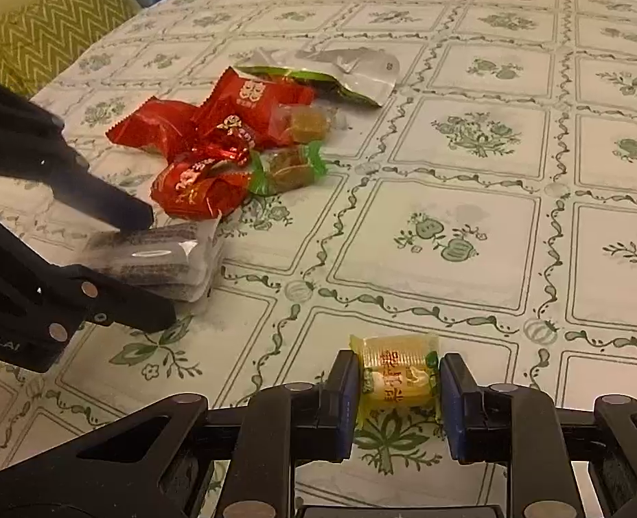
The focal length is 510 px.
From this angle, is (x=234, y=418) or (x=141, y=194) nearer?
(x=234, y=418)

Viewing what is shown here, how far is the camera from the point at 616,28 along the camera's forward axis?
351 mm

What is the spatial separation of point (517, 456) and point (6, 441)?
0.215 meters

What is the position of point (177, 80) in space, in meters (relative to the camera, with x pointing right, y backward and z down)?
(-0.123, -0.409, -0.149)

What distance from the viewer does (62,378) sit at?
0.209m

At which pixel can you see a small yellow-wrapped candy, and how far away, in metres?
(397, 372), 0.139 metres

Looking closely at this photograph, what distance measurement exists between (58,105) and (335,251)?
35.3 centimetres

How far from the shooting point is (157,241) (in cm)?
22.6

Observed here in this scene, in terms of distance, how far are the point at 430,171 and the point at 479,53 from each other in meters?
0.153

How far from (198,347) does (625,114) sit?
0.276m

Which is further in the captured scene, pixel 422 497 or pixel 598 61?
pixel 598 61

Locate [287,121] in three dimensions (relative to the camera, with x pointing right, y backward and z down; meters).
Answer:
(-0.019, -0.294, -0.079)

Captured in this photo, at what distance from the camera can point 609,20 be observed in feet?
1.194

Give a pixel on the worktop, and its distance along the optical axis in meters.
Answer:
(469, 180), 0.249 meters

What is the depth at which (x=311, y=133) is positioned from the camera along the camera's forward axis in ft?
0.950

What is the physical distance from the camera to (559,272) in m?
0.197

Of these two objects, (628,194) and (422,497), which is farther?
(628,194)

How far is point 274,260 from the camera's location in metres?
0.236

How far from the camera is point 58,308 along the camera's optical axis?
157 mm
